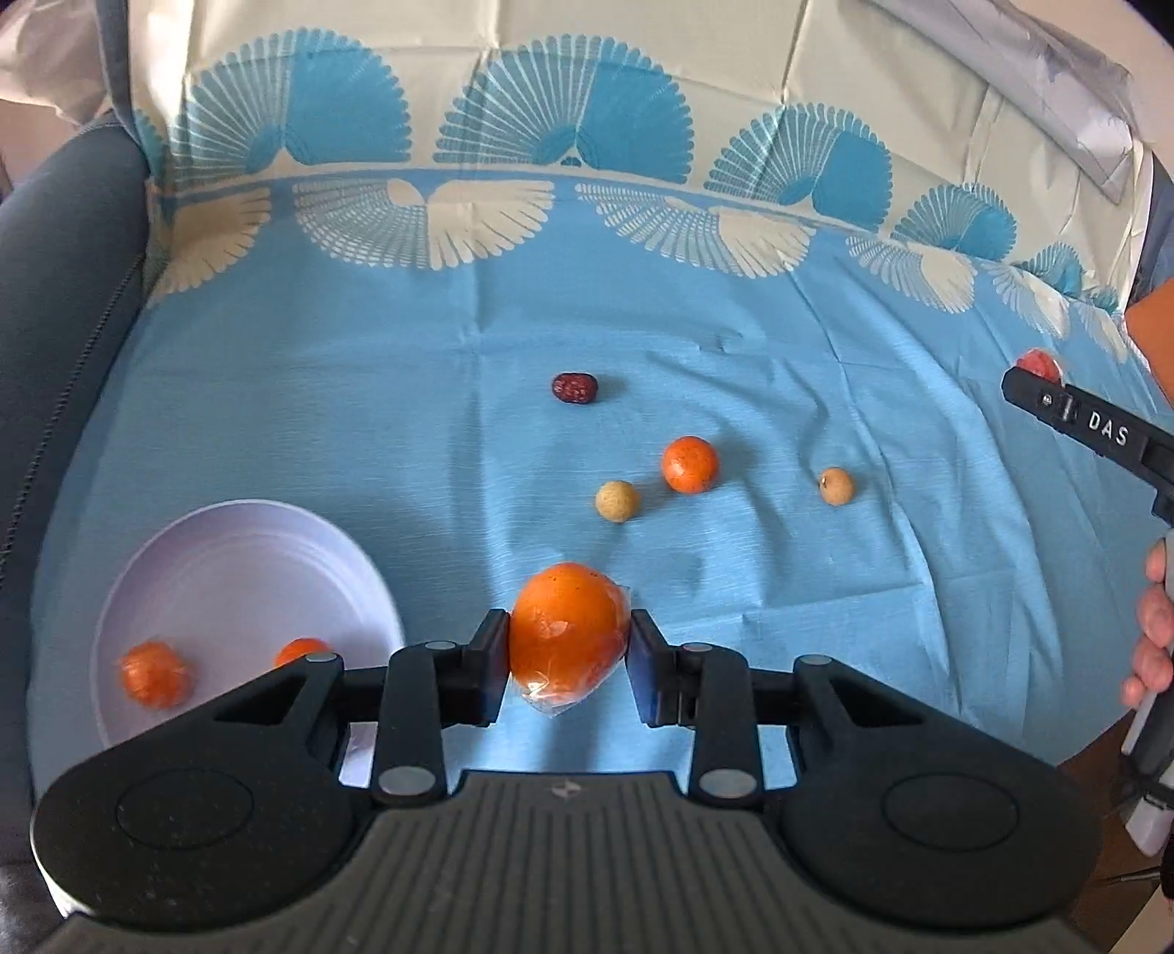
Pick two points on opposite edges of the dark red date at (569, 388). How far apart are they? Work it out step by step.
Real span: about 3.2 cm
Edges: (551, 388), (598, 388)
Span in pixels = 598 - 551 = 47 px
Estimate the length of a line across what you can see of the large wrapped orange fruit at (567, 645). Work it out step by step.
Real span: about 3.9 cm
Edges: (563, 707), (574, 563)
Span in pixels = sqrt((574 - 563)^2 + (707 - 563)^2) = 144 px
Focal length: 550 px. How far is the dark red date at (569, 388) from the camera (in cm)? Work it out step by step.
Depth = focal length * real span / span in pixels = 550 * 3.2 / 47 = 37.4 cm
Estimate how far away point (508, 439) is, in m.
0.36
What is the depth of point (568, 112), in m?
0.46
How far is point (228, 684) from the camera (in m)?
0.24
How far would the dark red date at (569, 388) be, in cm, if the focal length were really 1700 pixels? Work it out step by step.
Depth = focal length * real span / span in pixels = 1700 * 3.2 / 47 = 115.7 cm
